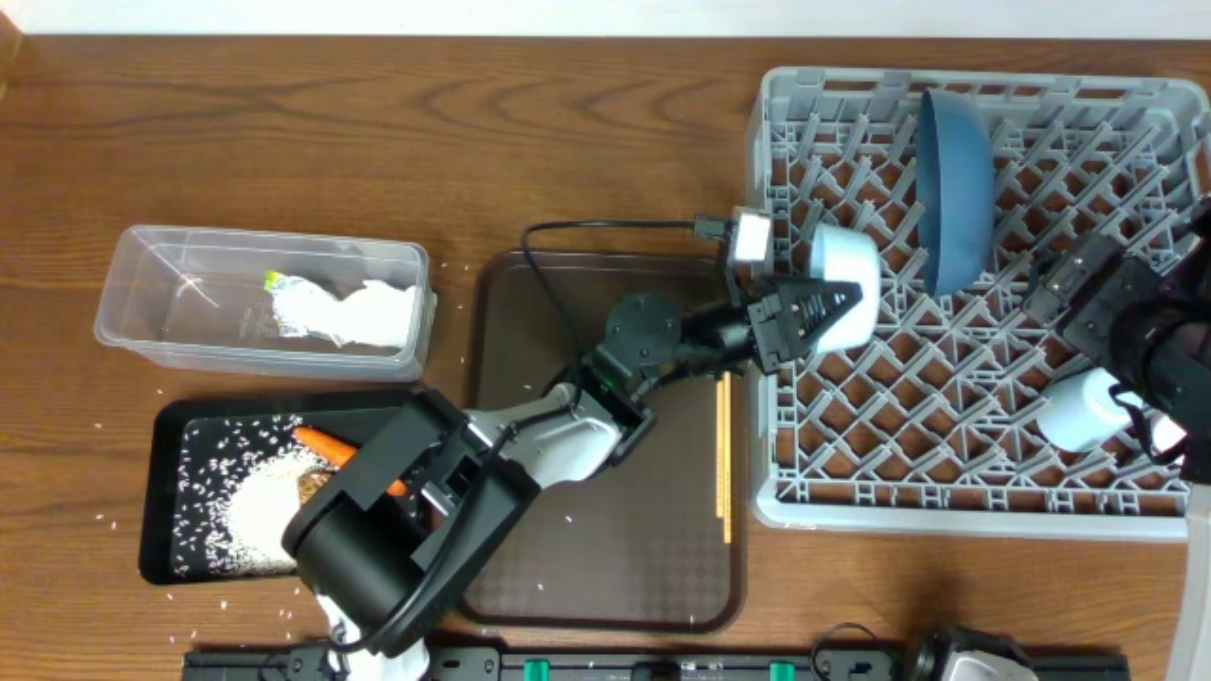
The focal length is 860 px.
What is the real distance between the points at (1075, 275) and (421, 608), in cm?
45.9
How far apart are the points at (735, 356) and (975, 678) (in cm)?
29.7
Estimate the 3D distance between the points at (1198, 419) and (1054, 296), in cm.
18.7
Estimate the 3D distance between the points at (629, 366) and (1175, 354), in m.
0.329
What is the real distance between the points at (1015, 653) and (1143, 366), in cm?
29.9
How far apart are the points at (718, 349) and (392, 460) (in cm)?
29.6
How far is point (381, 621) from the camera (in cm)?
46.3
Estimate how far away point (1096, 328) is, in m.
0.554
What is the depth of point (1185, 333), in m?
0.480
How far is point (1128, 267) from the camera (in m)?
0.541
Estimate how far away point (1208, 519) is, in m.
0.404
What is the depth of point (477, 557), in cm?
48.2
